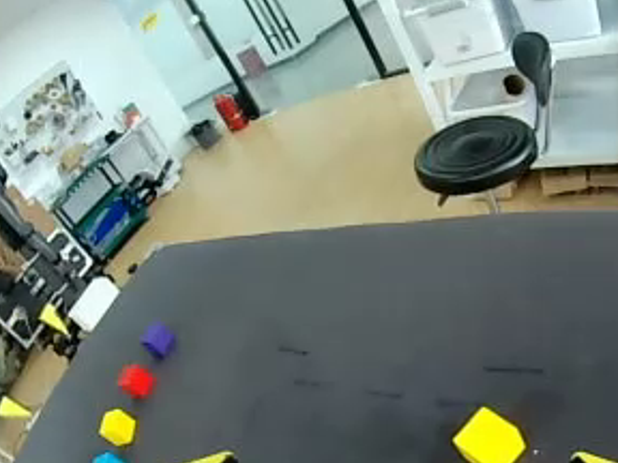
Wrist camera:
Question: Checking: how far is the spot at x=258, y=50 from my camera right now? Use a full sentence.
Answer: The z-distance from the camera to the spot at x=258, y=50 is 4.261 metres.

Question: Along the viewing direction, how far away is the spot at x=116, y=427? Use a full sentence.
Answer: The spot at x=116, y=427 is at a depth of 0.469 metres.

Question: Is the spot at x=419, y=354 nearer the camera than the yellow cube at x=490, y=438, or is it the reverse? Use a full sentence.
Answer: Of the yellow cube at x=490, y=438 and the spot at x=419, y=354, the one nearer the lens is the yellow cube at x=490, y=438.

